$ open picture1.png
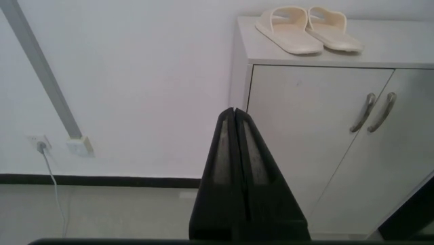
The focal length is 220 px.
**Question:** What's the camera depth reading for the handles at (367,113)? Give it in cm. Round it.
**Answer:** 35 cm

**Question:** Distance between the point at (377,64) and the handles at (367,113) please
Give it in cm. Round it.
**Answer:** 8 cm

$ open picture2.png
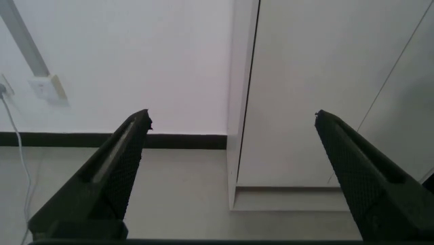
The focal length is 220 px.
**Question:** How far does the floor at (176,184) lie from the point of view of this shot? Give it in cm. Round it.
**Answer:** 59 cm

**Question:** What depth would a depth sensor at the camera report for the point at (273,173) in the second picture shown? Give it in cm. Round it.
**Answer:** 45 cm

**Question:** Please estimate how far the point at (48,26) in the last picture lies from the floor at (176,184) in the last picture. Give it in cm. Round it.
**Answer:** 47 cm

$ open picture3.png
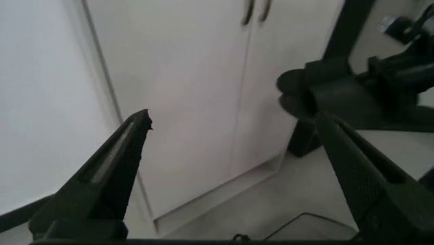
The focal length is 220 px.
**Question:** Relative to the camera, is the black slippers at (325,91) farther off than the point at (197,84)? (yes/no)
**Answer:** no

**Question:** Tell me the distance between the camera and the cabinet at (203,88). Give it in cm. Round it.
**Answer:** 33 cm

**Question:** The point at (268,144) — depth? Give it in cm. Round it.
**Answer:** 57 cm

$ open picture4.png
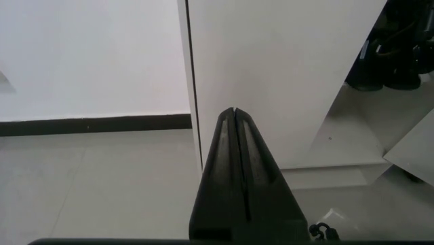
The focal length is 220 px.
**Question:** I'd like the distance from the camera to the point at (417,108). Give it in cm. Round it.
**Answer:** 36 cm

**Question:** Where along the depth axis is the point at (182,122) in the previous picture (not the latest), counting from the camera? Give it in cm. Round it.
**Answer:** 34 cm

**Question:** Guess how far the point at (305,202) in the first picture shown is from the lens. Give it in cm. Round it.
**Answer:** 53 cm

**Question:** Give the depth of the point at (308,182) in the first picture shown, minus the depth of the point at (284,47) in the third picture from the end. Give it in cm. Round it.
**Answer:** 18 cm

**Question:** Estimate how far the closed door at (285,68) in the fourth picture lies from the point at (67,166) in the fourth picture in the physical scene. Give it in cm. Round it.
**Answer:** 57 cm

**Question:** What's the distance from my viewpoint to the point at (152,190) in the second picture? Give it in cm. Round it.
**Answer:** 58 cm

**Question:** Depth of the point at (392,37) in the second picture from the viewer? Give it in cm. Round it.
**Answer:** 29 cm

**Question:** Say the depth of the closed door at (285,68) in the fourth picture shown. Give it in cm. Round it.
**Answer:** 27 cm

